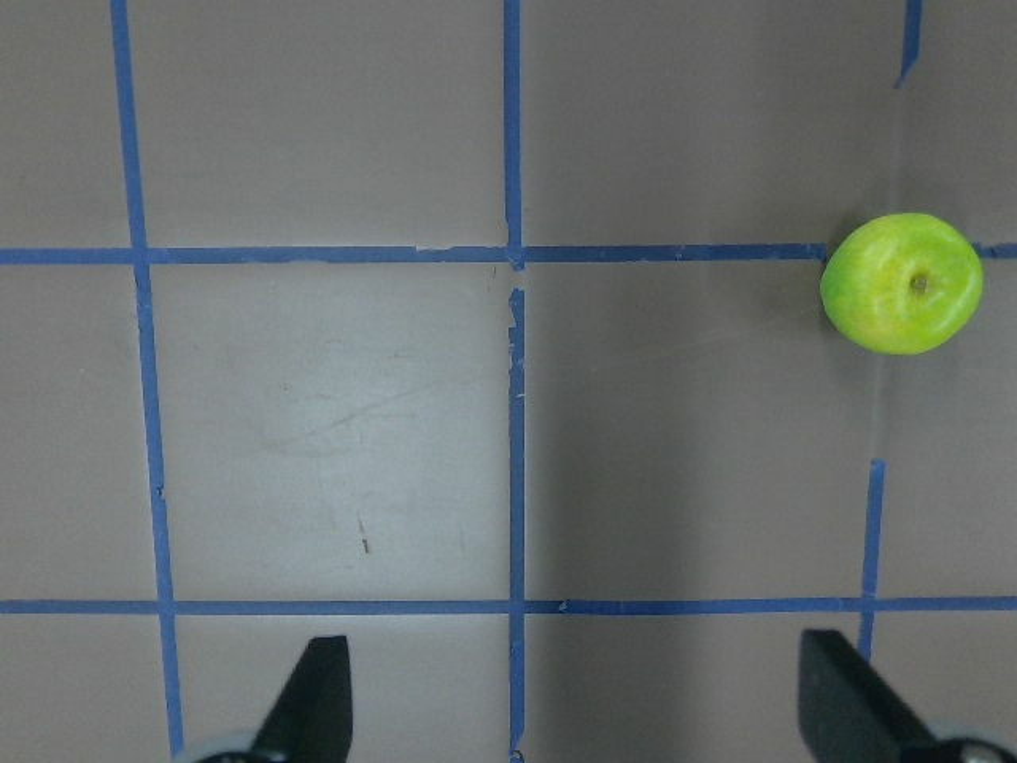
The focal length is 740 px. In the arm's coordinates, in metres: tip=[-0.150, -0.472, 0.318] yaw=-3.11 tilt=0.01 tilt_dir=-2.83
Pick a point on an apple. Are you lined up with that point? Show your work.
Apple: at (901, 282)
Where the gripper would land: (533, 417)
Gap right in the image ≈ 0.202 m
Gap up in the image ≈ 0.081 m
Image right, in the arm's axes = (cos(yaw), sin(yaw)) = (cos(-3.11), sin(-3.11)) = (-1.000, -0.032)
Image up, in the arm's axes = (-sin(yaw), cos(yaw)) = (0.032, -1.000)
Move = gap right × image right + gap up × image up = 0.202 × (-1.000, -0.032) + 0.081 × (0.032, -1.000) = (-0.199, -0.087) m
Target = tip + move = (-0.150, -0.472) + (-0.199, -0.087) = (-0.349, -0.559) m
Length of the move = √((-0.199)² + (-0.087)²) = 0.217 m
Lined up (within 0.02 m)? 0.217 ≥ 0.02, so no
